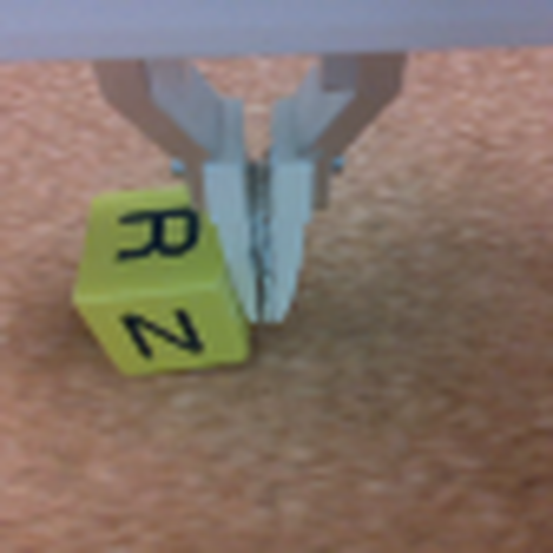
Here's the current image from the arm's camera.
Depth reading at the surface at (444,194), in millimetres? 221 mm
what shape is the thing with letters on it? It's a cube.
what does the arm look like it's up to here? It looks like the gripper is being positioned near a lettered block, probably to pick it up.
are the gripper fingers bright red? No, the gripper fingers are a pale grey-white.
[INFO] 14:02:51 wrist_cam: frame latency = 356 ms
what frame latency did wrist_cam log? The wrist_cam frame latency was 356 ms.
